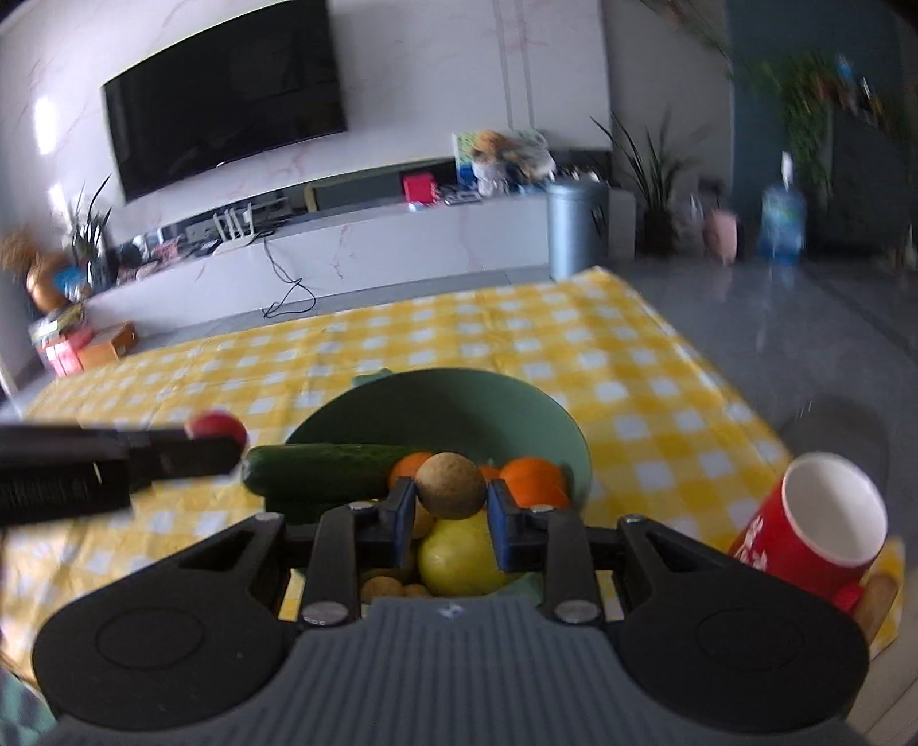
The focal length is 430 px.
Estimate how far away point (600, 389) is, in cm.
40.6
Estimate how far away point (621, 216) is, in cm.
167.1
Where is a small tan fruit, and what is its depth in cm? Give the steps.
Position in the image: (451, 482)
Edge pixels: (443, 453), (459, 518)
Size in pixels = sqrt((459 - 443)^2 + (518 - 453)^2) = 67 px
Physical size: about 2.2 cm
Distance from the camera = focal length * physical size / size in pixels = 430 * 2.2 / 67 = 14.1 cm
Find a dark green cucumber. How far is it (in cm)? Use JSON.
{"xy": [326, 475], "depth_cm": 24.5}
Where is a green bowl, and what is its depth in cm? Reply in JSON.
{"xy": [482, 415], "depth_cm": 32.8}
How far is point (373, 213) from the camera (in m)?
1.701
